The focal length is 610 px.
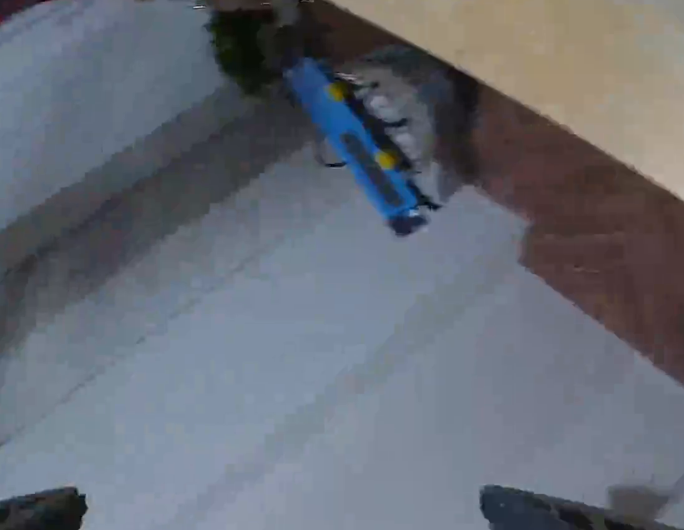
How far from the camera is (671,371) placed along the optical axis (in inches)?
68.28

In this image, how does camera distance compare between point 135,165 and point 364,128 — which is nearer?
point 364,128

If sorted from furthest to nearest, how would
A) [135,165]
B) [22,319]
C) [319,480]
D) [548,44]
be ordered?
[135,165], [22,319], [319,480], [548,44]

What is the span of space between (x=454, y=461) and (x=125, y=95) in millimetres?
1935

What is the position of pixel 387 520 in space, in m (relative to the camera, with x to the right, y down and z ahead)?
(0.131, 0.681, 1.570)

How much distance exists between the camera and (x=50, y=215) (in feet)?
7.14

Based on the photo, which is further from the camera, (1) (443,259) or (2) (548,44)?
(1) (443,259)

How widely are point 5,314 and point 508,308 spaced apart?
5.840 feet

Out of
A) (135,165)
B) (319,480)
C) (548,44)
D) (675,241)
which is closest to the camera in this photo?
(548,44)

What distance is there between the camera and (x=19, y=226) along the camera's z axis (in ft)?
6.95

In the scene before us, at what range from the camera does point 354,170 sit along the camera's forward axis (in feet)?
5.82

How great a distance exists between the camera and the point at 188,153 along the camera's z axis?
2453mm

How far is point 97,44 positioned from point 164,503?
86.74 inches

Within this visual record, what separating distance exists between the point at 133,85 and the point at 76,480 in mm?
1683

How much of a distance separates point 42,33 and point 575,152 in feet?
9.81

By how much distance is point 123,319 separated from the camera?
2.06 metres

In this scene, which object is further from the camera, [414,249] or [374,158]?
[414,249]

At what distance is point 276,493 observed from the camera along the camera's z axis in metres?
1.64

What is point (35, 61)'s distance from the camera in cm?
310.3

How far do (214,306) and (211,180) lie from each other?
0.77m

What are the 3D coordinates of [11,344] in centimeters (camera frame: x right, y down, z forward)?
(-117.9, 27.1, 203.8)

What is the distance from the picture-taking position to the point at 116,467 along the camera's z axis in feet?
5.01

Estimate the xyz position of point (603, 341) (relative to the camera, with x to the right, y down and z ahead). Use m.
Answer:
(0.796, 0.222, 1.835)
